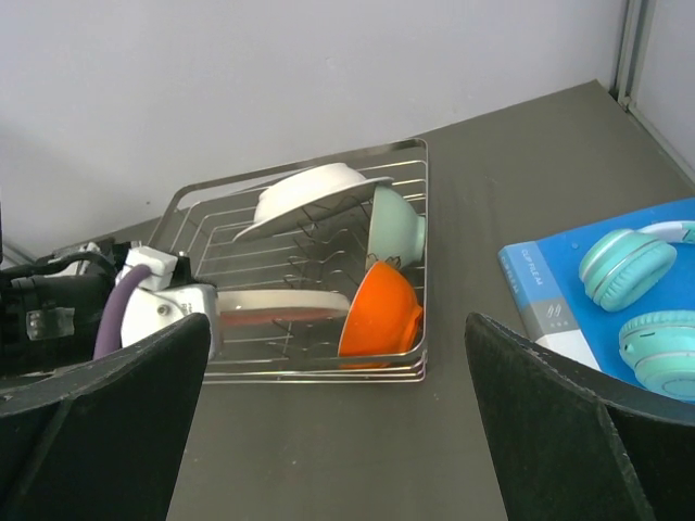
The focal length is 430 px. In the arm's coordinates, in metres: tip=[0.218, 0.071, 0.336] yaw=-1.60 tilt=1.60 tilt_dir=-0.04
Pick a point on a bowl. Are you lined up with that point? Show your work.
Bowl: pixel (384, 317)
Where the gripper would land, going straight down: (464, 515)
Gap right in the image ~ -0.033 m
Gap up in the image ~ 0.148 m
Image right, in the arm's axes = (cos(yaw), sin(yaw)) = (cos(-1.60), sin(-1.60)) = (-0.029, -1.000)
Image up, in the arm's axes = (-sin(yaw), cos(yaw)) = (1.000, -0.029)
Move = gap right * image right + gap up * image up = -0.033 * (-0.029, -1.000) + 0.148 * (1.000, -0.029) = (0.149, 0.029) m
Target = tip + move = (0.218, 0.071) + (0.149, 0.029) = (0.367, 0.100) m
Distance to move = sqrt(0.149**2 + 0.029**2) = 0.152 m
Lined up (within 0.02 m)? 0.152 >= 0.02, so no
